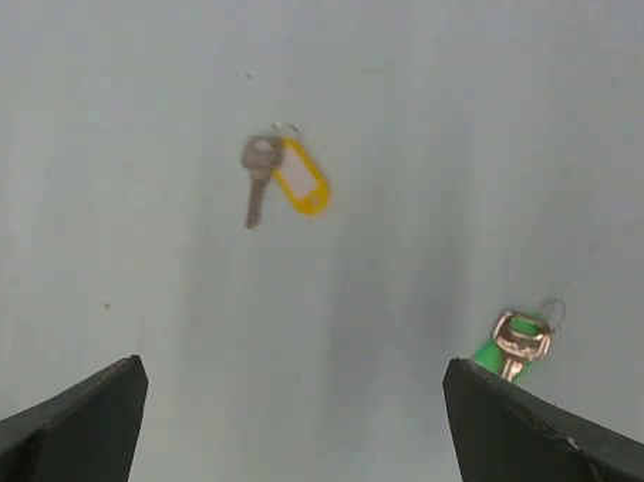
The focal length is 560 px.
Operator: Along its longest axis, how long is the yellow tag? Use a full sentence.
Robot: The real-world length of the yellow tag comes to approximately 0.039 metres.
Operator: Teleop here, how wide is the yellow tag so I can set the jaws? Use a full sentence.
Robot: For the yellow tag, the width is 0.022 metres.
